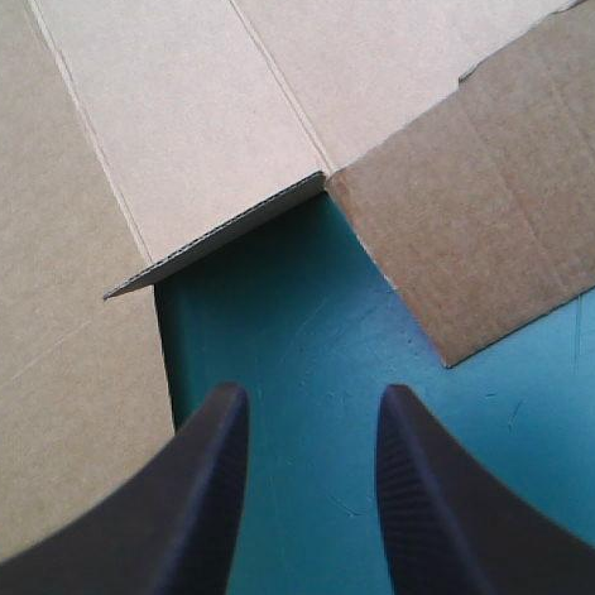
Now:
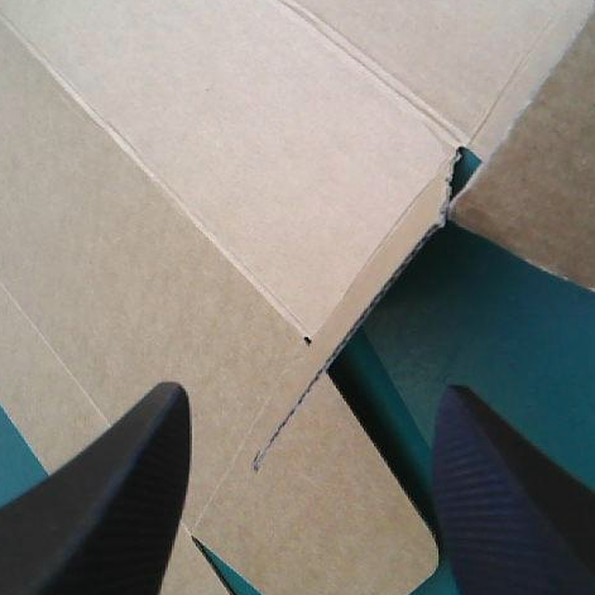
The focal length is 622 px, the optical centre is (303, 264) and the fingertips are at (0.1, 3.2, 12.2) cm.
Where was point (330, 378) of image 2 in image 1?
[155, 305]
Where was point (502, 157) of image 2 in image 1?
[373, 154]
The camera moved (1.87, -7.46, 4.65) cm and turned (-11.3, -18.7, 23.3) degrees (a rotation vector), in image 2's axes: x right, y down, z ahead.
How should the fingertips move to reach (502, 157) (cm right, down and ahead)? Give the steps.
Match in image 1: (373, 154)
Lens distortion: small
Corrected for the turn = (373, 154) rotated by (11.3, 18.7, -23.3) degrees = (514, -59)
Parallax in y = -59 - 157 = -216 px
Pixels from centre = -59 - 264 = -323 px
Depth = (focal length * move down - pixels from centre * move ahead) / parallax = (622 * (-7.46) - (-323) * 4.65) / (-216) = (-4640.12 - (-1501.95)) / (-216) = -3138.17 / (-216) = 14.5 cm
Right of the camera = (x - centre x) * depth / focal length = (502 - 303) * 14.5 / 622 = 4.6 cm
Down from the camera = (y - centre y) * depth / focal length = (157 - 264) * 14.5 / 622 = -2.5 cm
Offset = (right, down, depth) - fingertips = (4.6, -2.5, 14.5) - (0.1, 3.2, 12.2) = (4.5, -5.7, 2.3) cm
Would the fingertips close on that exact spot? no
